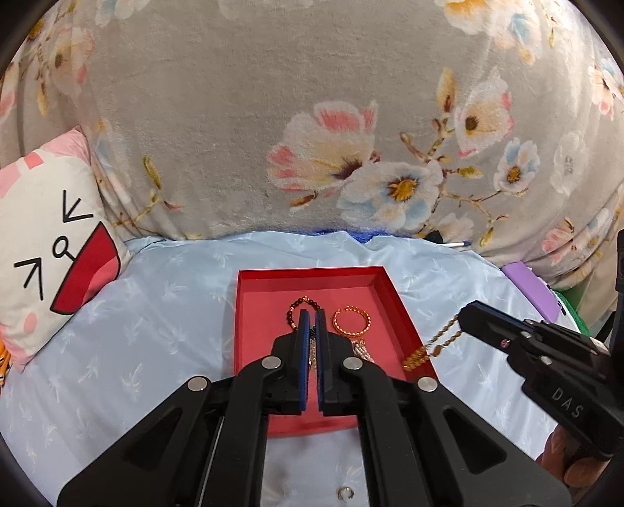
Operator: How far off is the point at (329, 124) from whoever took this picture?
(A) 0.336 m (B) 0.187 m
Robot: (A)
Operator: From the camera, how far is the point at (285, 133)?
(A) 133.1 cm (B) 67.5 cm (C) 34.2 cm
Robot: (C)
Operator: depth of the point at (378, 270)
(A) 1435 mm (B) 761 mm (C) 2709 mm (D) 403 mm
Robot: (D)
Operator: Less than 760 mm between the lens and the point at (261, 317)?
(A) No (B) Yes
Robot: (B)
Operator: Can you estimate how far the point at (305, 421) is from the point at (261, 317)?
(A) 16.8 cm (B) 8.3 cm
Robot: (A)
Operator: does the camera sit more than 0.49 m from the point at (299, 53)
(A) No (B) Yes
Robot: (A)
